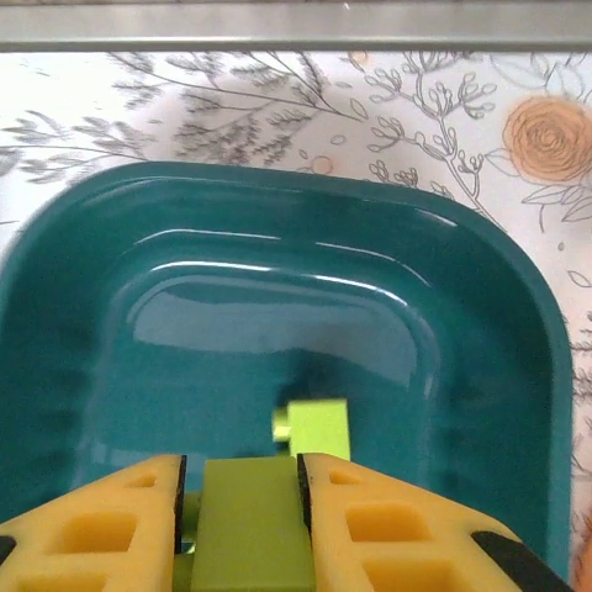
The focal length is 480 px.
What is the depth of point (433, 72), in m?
0.21
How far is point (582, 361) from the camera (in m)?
0.19
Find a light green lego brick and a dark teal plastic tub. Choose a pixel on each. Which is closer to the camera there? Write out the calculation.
Light green lego brick: pixel (252, 537), depth ≈ 7.5 cm
Dark teal plastic tub: pixel (178, 299), depth ≈ 20.0 cm
Comparison: 7.5 < 20.0
Answer: light green lego brick
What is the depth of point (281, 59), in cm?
22.0
